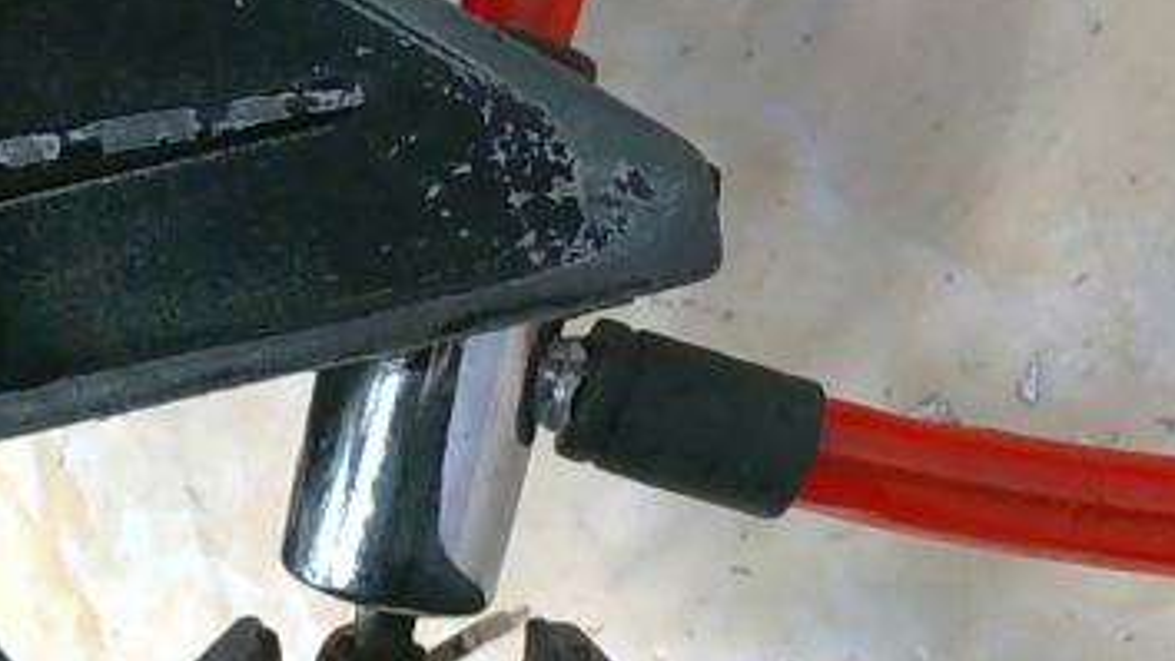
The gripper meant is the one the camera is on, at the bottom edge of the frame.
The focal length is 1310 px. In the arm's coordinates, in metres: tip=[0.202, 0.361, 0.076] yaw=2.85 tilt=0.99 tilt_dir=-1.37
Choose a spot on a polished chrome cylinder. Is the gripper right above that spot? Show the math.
Polished chrome cylinder: pixel (419, 440)
Going straight down, the gripper lands at: (411, 642)
Gap right in the picture ≈ 0.011 m
Gap up in the picture ≈ 0.024 m
Picture right, in the arm's axes = (cos(yaw), sin(yaw)) = (cos(2.85), sin(2.85)) = (-0.958, 0.287)
Picture up, in the arm's axes = (-sin(yaw), cos(yaw)) = (-0.287, -0.958)
Move = gap right * picture right + gap up * picture up = 0.011 * (-0.958, 0.287) + 0.024 * (-0.287, -0.958) = (-0.017, -0.020) m
New position = tip + move = (0.202, 0.361) + (-0.017, -0.020) = (0.185, 0.341) m
Length of the move = sqrt((-0.017)^2 + (-0.020)^2) = 0.026 m
Lined up (within 0.02 m)? 0.026 >= 0.02, so no
